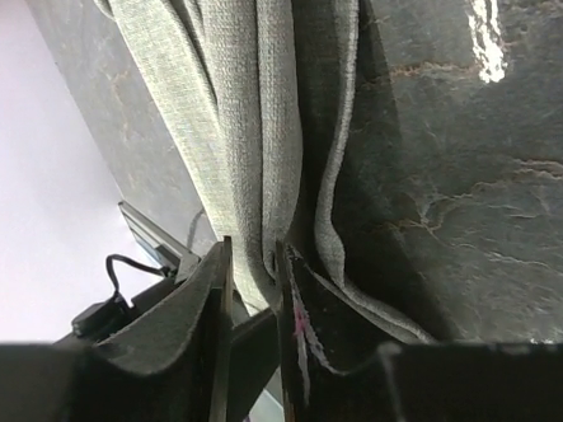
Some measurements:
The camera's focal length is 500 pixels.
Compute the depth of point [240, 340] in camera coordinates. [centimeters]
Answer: 19.6 cm.
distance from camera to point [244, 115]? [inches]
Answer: 6.1 in.
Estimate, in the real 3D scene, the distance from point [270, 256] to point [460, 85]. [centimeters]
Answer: 9.1 cm.
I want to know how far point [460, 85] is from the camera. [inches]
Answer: 4.7 in.
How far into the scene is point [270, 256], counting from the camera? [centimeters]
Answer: 18.2 cm.
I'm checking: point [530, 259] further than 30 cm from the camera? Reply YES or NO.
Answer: NO.
